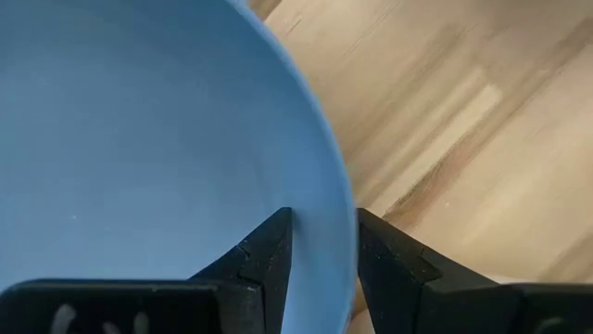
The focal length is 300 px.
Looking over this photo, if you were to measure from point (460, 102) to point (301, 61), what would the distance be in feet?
0.218

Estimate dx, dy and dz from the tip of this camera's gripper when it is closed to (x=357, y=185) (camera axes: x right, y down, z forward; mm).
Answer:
(14, -13, 13)

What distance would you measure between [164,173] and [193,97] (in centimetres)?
2.9

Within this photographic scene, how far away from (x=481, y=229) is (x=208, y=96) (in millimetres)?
133

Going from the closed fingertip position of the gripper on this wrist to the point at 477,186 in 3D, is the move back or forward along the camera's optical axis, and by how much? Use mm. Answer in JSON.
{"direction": "forward", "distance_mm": 23}

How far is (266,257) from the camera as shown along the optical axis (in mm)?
68

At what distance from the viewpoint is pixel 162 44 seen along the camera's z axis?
9.5cm

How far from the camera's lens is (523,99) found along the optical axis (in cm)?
12.4

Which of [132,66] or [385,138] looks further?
[385,138]

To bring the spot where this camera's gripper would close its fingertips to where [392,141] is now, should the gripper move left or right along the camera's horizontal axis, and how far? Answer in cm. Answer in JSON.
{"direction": "right", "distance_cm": 2.7}

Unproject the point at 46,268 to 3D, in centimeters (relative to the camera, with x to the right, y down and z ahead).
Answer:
(-9.4, 3.7, 11.1)

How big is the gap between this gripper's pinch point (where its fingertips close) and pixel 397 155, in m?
0.041

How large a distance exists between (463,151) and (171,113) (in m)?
0.116

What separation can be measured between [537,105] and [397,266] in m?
0.109

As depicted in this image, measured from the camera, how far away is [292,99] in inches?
3.94

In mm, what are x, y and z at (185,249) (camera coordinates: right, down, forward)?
(-44, 31, 116)

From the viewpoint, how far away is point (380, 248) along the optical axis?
0.255ft

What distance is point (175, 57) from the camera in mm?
97

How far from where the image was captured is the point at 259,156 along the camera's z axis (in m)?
0.109

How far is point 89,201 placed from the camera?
0.108 m

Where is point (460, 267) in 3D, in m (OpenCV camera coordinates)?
(0.035, 0.021, 0.065)

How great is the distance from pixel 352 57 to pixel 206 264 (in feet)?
0.315

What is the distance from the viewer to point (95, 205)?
10.9 centimetres
